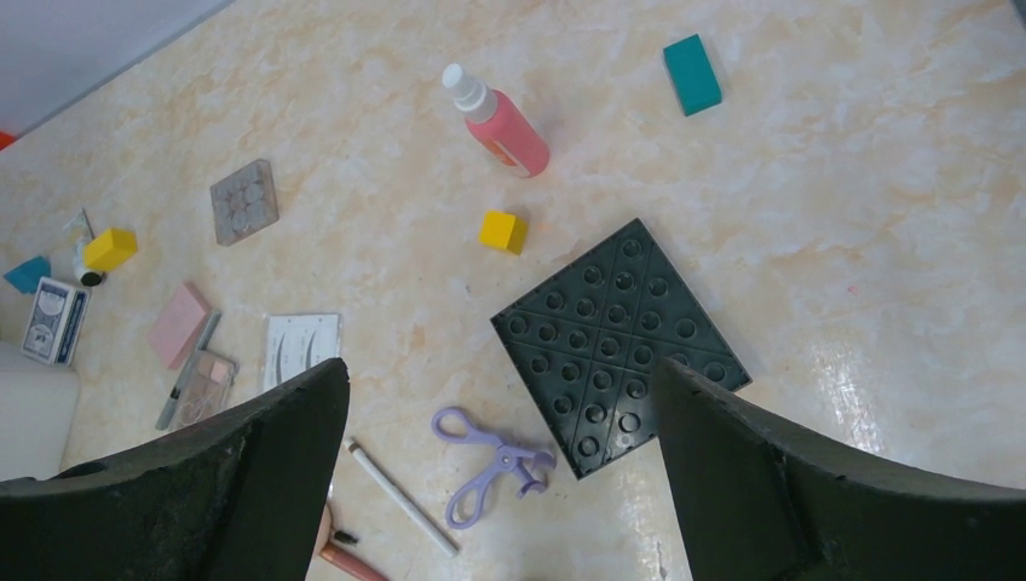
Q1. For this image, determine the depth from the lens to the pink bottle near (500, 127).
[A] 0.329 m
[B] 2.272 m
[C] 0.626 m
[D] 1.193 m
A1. A

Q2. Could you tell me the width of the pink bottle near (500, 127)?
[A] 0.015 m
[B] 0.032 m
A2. B

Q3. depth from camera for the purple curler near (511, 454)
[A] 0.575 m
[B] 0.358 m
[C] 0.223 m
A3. B

